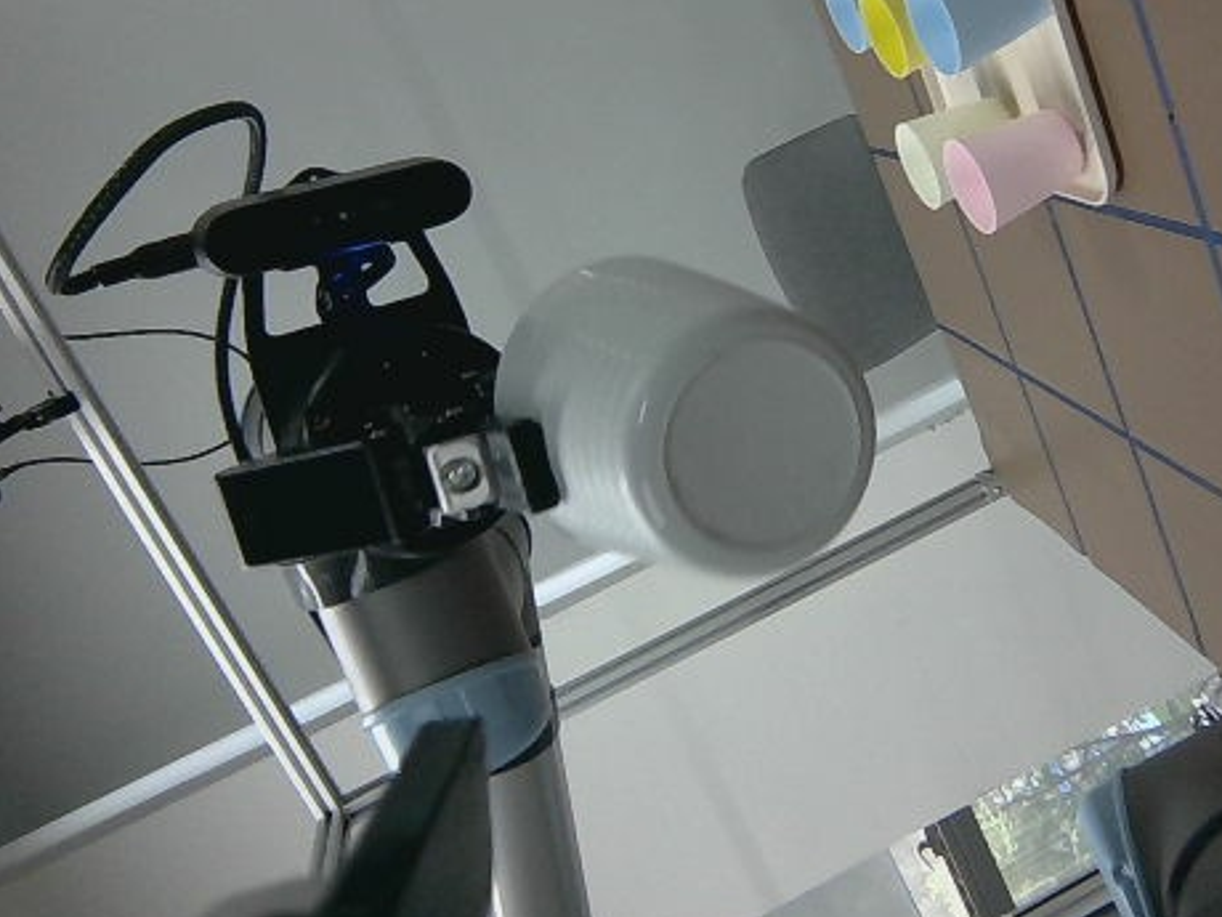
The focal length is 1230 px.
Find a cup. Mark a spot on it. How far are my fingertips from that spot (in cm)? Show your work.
Where the fingertips would meet: at (861, 749), depth ≈ 16.0 cm
Cup: at (1008, 168), depth ≈ 88.9 cm
Forward = object depth - fingertip depth = 88.9 - 16.0 = 72.9 cm
Right of the fingertips ≈ 15.6 cm
Down from the fingertips ≈ -14.6 cm
Total distance = √(forward² + right² + down²) = √(72.9² + 15.6² + (-14.6)²) = 76.0 cm
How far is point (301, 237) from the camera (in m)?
0.388
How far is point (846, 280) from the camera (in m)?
2.108
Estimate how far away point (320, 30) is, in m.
2.219
